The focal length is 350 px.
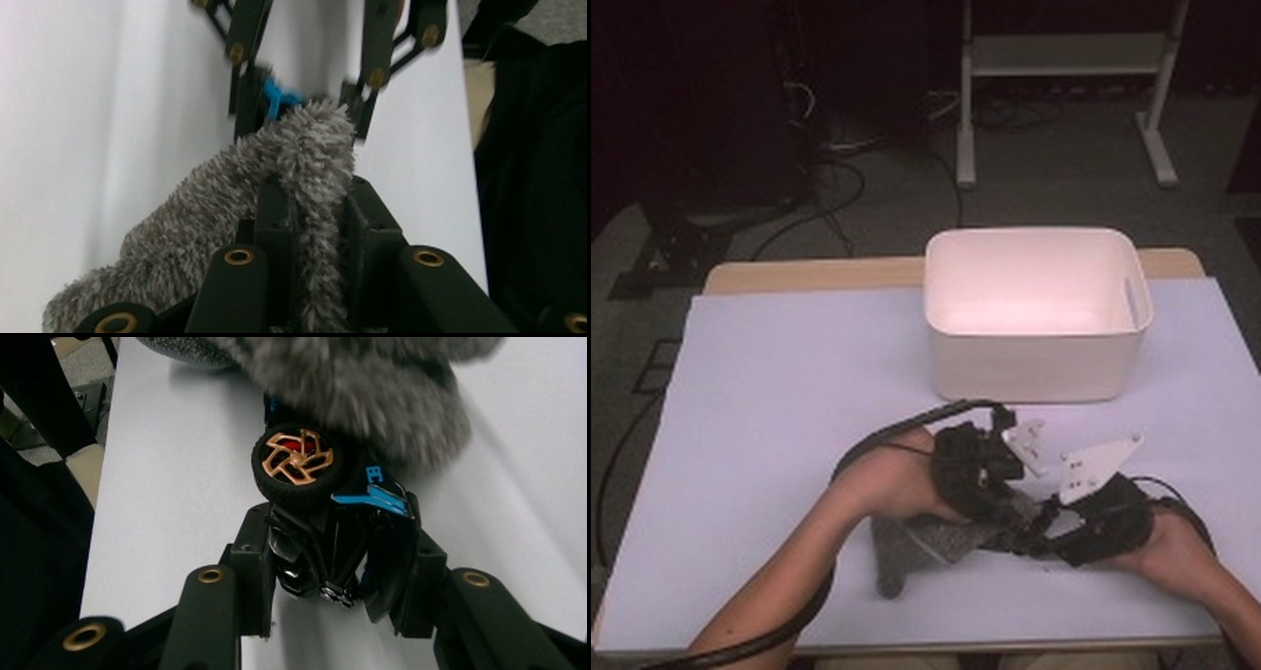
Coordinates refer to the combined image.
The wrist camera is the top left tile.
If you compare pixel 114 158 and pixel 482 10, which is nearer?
pixel 114 158

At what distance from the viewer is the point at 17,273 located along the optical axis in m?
0.169

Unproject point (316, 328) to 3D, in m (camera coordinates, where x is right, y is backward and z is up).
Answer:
(0.006, -0.083, -0.039)

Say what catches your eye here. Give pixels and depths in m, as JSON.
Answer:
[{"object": "cloth", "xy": [198, 226], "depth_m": 0.114}]

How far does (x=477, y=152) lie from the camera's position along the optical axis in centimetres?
31.1

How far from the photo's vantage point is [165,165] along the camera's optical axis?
18.4 centimetres

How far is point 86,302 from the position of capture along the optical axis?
0.328 ft

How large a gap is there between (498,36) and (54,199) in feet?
1.552

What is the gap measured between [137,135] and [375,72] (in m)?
0.128

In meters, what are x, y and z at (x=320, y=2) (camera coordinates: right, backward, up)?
(0.015, -0.207, 0.095)

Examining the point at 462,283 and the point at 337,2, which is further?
the point at 337,2

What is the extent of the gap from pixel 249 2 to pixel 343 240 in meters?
0.092

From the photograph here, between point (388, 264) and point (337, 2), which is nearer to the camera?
point (388, 264)

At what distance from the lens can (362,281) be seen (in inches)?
3.08

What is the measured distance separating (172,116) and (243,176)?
0.094 m

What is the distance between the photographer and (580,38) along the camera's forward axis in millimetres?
980

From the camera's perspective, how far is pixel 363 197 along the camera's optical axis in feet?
0.300

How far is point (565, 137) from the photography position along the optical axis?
0.904 feet
